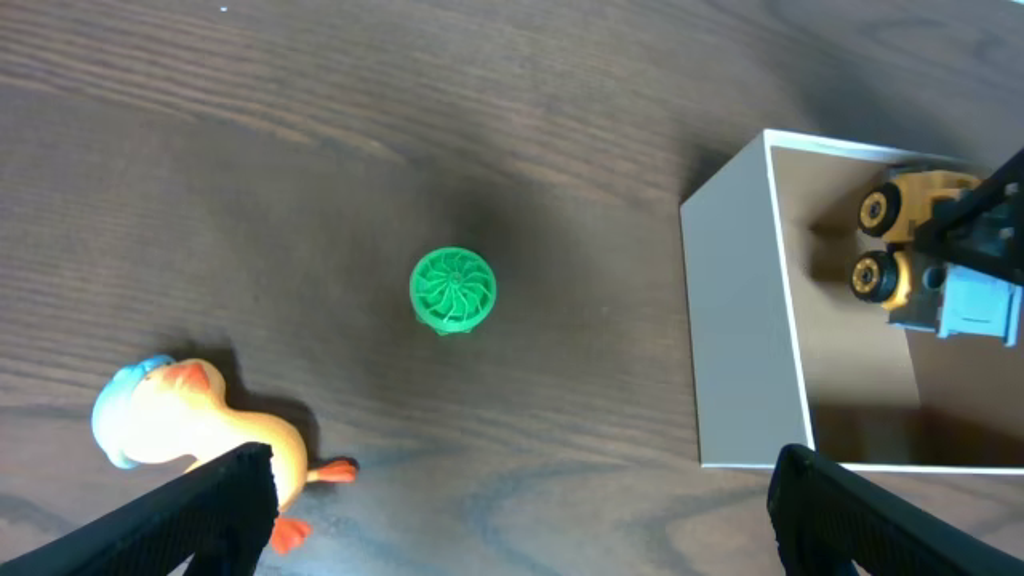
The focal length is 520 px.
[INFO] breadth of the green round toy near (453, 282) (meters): 0.05
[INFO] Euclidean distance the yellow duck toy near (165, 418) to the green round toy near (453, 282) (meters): 0.16
